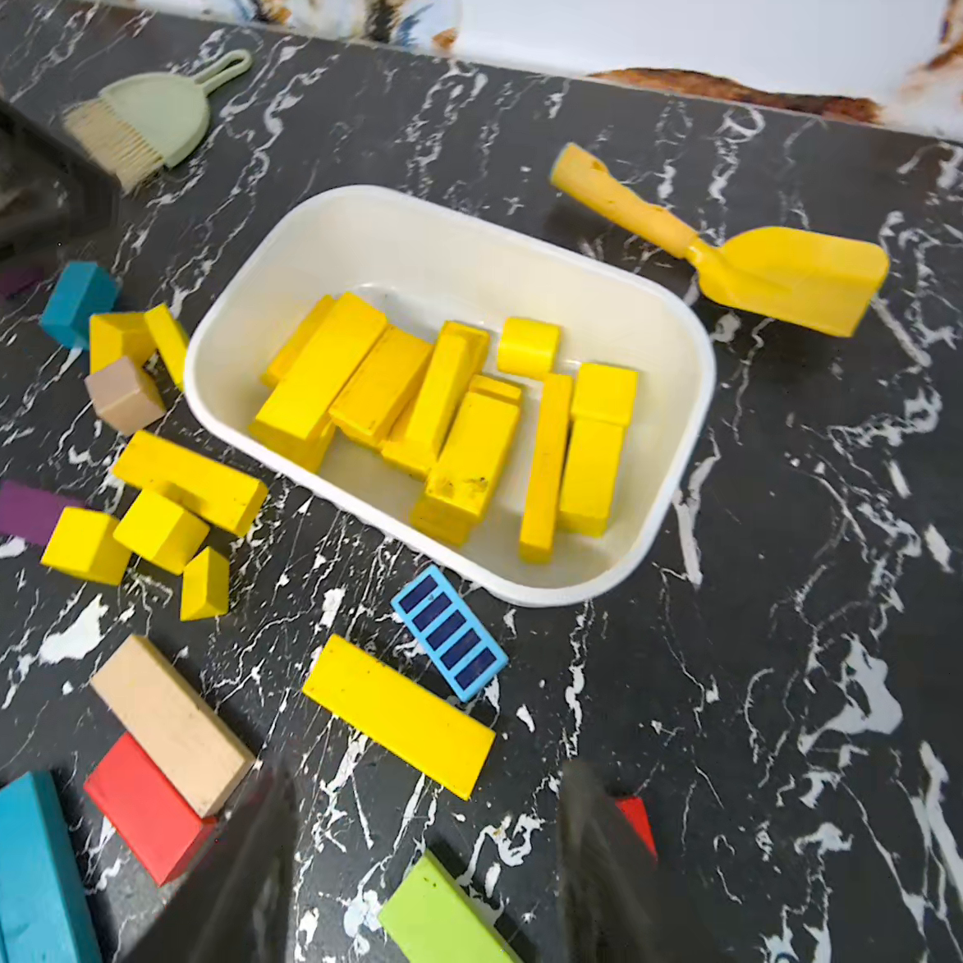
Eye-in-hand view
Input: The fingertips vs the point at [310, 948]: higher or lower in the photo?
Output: Higher
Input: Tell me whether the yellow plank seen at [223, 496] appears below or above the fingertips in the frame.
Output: Above
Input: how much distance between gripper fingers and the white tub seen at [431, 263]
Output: 0.294 metres
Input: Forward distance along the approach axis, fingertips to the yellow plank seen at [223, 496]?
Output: 0.210 metres
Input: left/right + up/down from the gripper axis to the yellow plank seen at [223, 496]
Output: Left: 0.117 metres, down: 0.060 metres
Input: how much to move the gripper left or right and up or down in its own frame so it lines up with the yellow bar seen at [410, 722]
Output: Left: 0.010 metres, down: 0.121 metres
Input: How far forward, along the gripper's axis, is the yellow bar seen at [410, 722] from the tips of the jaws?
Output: 0.119 metres
